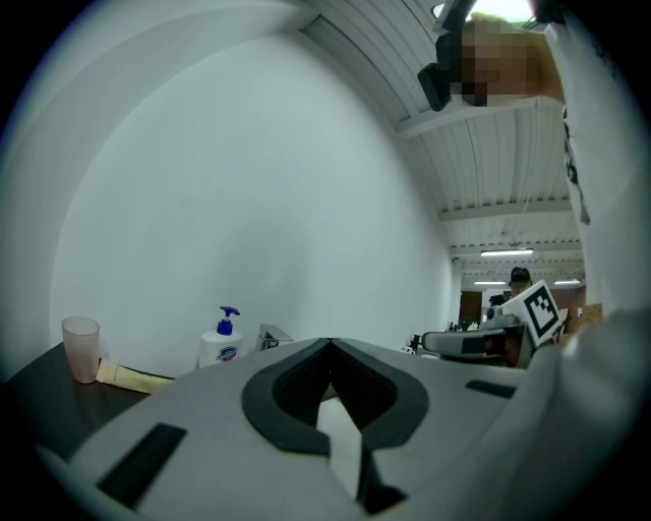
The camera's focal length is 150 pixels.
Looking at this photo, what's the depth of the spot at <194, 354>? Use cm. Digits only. 26.3
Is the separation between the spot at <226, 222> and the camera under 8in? nope
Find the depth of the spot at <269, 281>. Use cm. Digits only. 40.3
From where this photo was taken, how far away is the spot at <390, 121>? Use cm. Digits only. 112.1
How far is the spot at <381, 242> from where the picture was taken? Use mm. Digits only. 796
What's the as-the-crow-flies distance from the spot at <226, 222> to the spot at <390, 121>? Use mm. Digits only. 1705
